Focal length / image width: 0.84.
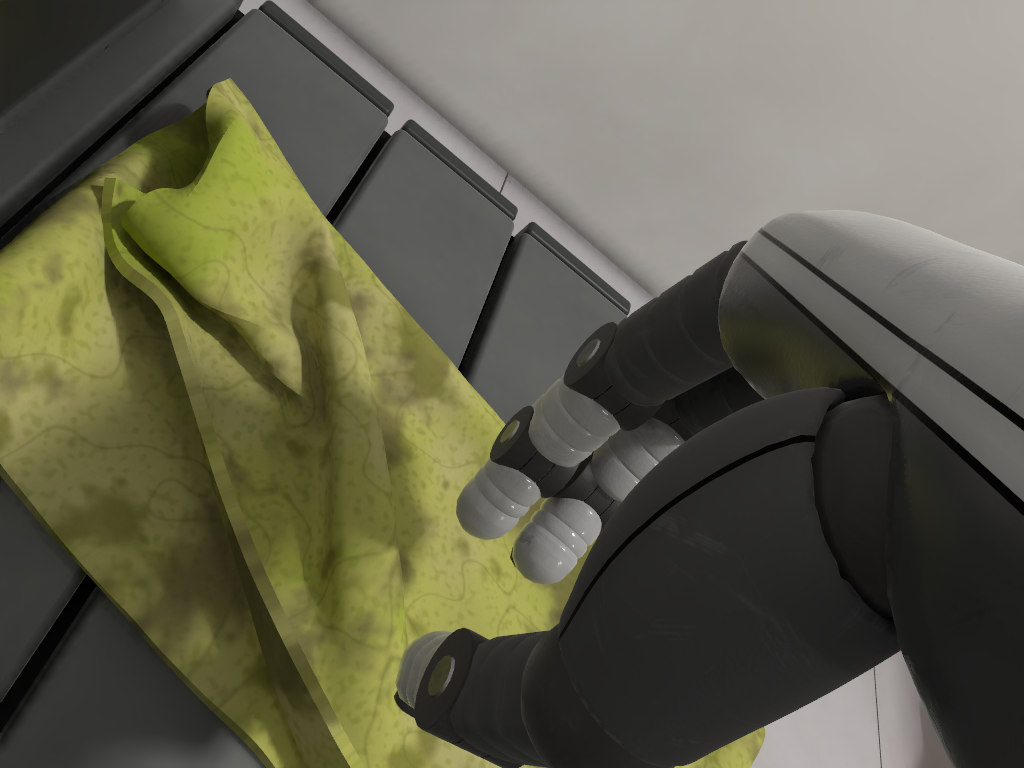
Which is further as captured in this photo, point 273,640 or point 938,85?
point 938,85

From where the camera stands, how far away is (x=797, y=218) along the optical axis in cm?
12.3

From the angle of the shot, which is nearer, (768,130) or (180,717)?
(180,717)

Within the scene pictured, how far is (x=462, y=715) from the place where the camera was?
0.126 meters

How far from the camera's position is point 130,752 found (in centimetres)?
16.5

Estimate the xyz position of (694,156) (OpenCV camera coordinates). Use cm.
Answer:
(24.2, -30.1, 114.0)

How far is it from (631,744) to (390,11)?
44.75 inches

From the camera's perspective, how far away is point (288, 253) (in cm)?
22.0

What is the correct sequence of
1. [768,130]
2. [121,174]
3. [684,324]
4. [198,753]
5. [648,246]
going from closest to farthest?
[684,324] < [198,753] < [121,174] < [768,130] < [648,246]

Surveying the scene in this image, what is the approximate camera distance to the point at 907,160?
1077 mm

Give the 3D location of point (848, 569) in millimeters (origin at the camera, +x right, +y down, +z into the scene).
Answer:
(32, 17, 81)

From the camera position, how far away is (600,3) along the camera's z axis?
1029mm

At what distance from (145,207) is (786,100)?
1.010 m

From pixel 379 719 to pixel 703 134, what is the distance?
3.433 feet

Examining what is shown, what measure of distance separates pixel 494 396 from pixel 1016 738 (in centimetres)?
21.7

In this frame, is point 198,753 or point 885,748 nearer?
point 198,753

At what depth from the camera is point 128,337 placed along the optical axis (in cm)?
20.1

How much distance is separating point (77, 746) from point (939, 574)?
15.6cm

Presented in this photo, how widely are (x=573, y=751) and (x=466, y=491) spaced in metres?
0.085

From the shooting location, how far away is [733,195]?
1167mm

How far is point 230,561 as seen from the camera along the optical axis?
192 mm

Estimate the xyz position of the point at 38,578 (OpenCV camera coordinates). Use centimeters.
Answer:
(-9.3, 3.8, 16.9)

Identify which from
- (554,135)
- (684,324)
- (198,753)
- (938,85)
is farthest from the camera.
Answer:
(554,135)
